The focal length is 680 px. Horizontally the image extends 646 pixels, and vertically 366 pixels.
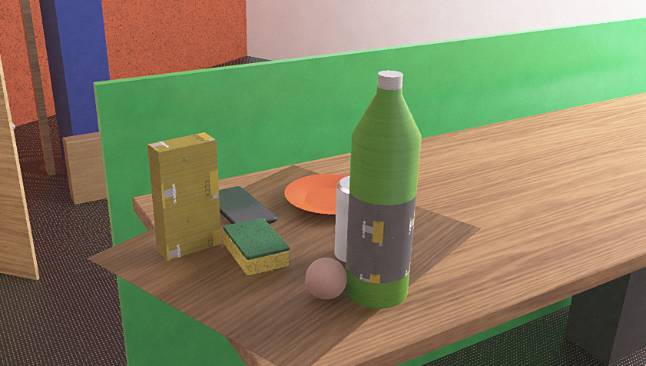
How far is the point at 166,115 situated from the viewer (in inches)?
52.39

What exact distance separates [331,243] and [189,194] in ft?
0.777

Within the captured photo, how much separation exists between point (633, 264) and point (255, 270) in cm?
58.8

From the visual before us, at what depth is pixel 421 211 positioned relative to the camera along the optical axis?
3.868 feet

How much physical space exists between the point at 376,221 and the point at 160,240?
1.140ft

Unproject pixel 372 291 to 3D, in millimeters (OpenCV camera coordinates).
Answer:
(66, 144, 899)

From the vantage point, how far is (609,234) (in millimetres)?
1119

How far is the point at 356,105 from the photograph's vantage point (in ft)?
5.125

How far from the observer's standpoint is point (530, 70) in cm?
181.8

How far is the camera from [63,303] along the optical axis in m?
2.300

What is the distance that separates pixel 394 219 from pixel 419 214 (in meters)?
0.321

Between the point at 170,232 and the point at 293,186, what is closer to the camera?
the point at 170,232

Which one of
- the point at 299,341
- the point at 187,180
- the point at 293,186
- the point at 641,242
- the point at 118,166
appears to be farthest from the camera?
the point at 118,166

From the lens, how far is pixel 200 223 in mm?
1020

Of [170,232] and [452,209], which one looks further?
[452,209]

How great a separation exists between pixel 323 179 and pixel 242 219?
0.682ft

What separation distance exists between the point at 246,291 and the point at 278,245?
0.088 meters

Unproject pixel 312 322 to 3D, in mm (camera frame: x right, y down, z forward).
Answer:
(-14, 181, 878)

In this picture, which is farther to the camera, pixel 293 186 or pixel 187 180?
pixel 293 186

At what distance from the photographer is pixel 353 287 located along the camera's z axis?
0.915 m

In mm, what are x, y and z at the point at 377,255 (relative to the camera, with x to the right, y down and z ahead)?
(71, 94, 876)

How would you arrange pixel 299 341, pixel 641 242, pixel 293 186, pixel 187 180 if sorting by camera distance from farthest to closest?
pixel 293 186
pixel 641 242
pixel 187 180
pixel 299 341

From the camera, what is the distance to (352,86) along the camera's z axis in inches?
60.44
